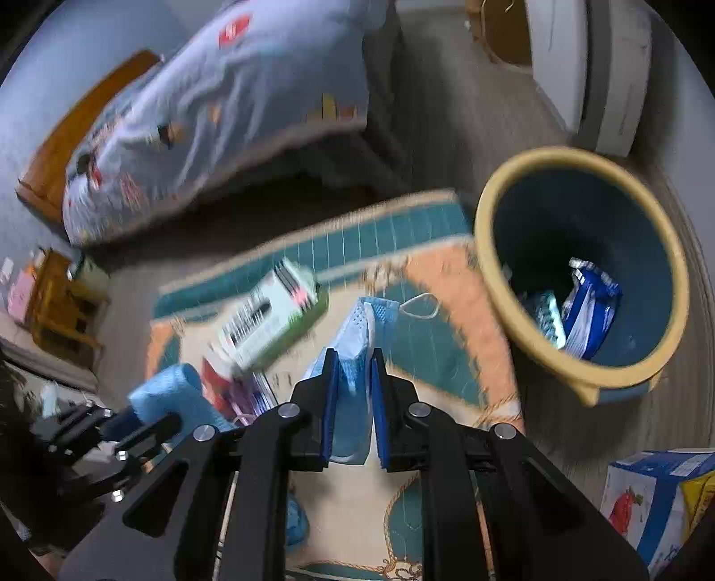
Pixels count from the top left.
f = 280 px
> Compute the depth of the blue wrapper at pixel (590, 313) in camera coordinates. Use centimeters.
27.6 cm
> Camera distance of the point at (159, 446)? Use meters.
0.113 m
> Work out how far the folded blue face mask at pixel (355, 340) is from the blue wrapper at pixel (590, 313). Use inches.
14.2 in
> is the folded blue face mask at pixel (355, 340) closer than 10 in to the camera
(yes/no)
yes
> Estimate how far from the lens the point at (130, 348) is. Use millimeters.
797 mm
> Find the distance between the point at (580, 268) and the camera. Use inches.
11.4 in
